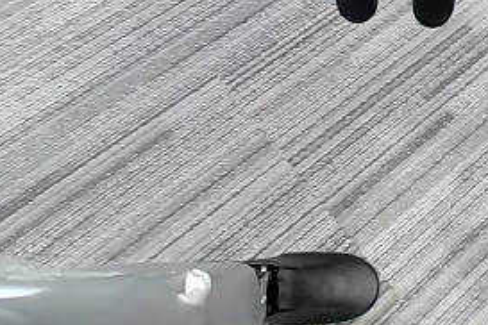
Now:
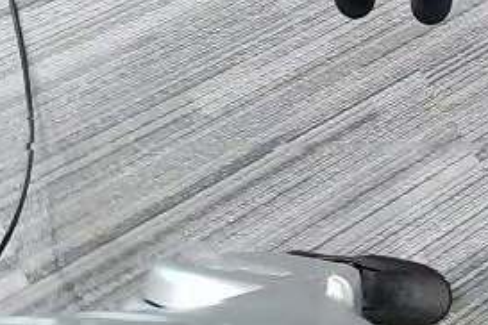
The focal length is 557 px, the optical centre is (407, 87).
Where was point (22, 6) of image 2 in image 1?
out of view
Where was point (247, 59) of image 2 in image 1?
[12, 92]
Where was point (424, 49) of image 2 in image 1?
[222, 54]
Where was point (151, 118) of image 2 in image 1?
out of view
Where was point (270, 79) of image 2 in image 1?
[41, 110]
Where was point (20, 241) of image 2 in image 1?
out of view
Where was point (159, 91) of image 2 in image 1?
out of view
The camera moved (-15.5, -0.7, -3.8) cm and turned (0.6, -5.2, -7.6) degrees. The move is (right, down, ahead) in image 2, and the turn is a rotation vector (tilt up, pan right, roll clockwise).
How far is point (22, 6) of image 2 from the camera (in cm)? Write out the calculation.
Match in image 1: out of view, so can't triangulate
Depth ≈ 60.9 cm
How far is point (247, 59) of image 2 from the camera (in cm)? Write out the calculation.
Match in image 1: (12, 92)
Lens distortion: small
With the camera's turn undone = (12, 92) rotated by (-0.6, 5.2, 7.6) degrees = (86, 51)
Disparity in x = 86 − 247 = -161 px
Pixels from centre = 86 − 407 = -321 px
Depth = (focal length × move right − pixels from centre × move ahead) ÷ disparity = (557 × (-15.5) − (-321) × (-3.8)) ÷ (-161) = (-8633.5 − 1219.8) ÷ (-161) = -9853.3 ÷ (-161) = 61.2 cm
